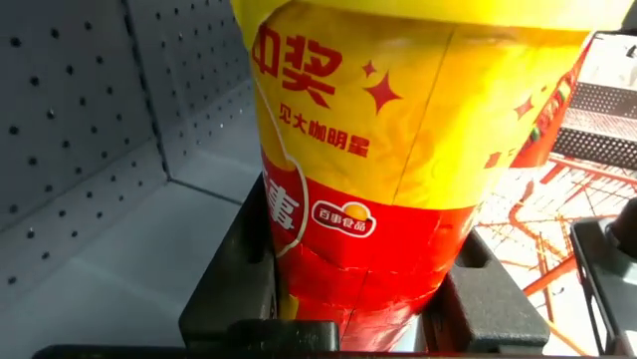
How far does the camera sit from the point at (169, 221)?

Around 312 millimeters.

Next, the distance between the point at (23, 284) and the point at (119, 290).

Around 68 millimeters.

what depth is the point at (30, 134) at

Around 222 millimeters.

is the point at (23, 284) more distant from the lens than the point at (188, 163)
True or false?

False.

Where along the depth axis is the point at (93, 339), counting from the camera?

Around 221 millimeters.

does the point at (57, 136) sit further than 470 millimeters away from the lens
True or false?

False.

